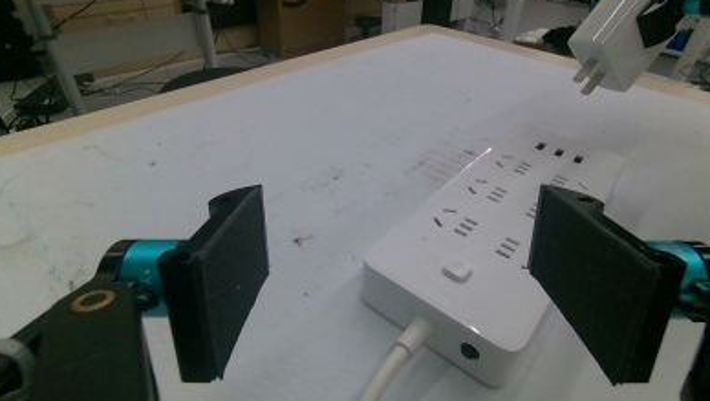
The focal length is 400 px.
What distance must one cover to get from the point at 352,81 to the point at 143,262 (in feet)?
1.44

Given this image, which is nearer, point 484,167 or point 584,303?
point 584,303

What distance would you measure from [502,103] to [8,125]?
1.95 meters

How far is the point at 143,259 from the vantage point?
0.08 meters

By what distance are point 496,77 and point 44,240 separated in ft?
1.60

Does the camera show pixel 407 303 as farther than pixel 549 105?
No

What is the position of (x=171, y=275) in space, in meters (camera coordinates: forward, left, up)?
(0.069, 0.032, -0.013)

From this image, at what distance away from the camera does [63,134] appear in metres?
0.36

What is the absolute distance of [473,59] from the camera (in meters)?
0.56

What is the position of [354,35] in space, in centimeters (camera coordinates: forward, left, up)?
(282.4, 0.4, 116.5)

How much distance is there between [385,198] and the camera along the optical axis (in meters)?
0.29

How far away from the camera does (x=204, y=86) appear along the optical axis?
459 millimetres

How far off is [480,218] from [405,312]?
7.5 cm

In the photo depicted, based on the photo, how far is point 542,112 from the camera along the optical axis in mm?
425

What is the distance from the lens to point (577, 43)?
0.23 meters

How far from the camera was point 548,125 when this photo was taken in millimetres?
401

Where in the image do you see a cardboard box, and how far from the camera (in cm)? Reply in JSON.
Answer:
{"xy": [302, 21], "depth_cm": 253.4}

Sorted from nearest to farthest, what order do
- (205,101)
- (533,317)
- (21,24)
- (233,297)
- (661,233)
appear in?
(233,297) → (533,317) → (661,233) → (205,101) → (21,24)
